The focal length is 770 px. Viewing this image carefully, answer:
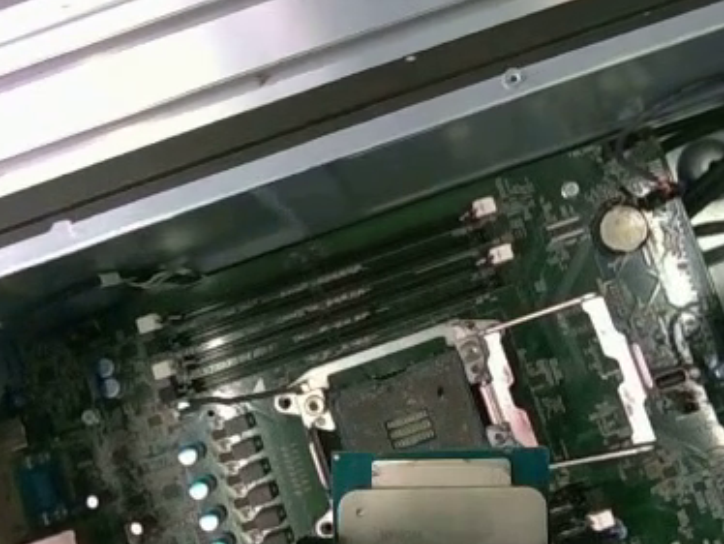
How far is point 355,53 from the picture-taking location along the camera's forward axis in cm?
36.1

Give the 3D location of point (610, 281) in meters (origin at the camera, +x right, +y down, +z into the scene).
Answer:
(0.107, 0.004, 0.325)

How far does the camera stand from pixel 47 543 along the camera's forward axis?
11.93 inches

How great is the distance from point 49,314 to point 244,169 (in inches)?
6.17

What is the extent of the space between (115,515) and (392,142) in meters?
0.227

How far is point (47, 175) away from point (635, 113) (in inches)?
10.48

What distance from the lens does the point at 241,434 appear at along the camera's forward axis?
0.330 m

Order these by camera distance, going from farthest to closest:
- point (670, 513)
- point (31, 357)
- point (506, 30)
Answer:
1. point (31, 357)
2. point (670, 513)
3. point (506, 30)

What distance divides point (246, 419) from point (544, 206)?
0.512 ft

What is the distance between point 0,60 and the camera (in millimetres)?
376

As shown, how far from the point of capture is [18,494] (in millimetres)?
321

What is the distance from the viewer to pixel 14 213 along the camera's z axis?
190mm

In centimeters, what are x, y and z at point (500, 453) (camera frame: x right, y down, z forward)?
(2.9, 3.9, 16.2)

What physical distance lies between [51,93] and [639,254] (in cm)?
28.3

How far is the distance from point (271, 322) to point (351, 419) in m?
0.053

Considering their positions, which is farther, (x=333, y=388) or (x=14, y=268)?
(x=333, y=388)

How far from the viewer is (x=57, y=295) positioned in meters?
0.283

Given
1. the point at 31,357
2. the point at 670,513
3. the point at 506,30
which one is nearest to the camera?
the point at 506,30

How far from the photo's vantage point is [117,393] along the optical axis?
0.330 meters

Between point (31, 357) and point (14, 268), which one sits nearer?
point (14, 268)

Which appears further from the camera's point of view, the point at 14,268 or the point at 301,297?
the point at 301,297

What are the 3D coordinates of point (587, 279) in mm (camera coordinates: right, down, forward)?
(97, 3, 326)

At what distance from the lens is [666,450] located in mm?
318
